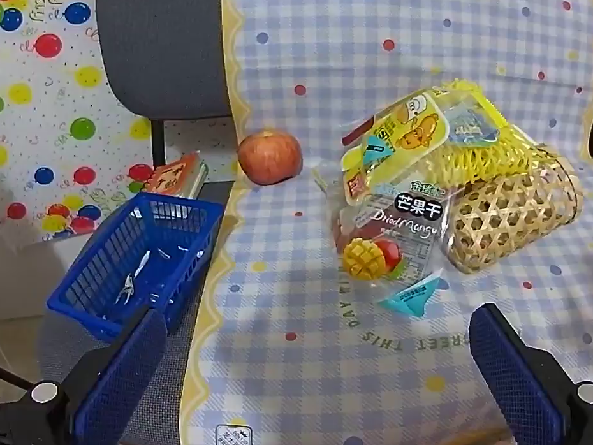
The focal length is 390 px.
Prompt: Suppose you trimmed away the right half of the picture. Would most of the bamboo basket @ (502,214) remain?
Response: No

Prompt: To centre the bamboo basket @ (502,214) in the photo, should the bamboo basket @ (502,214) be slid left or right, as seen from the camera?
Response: Left

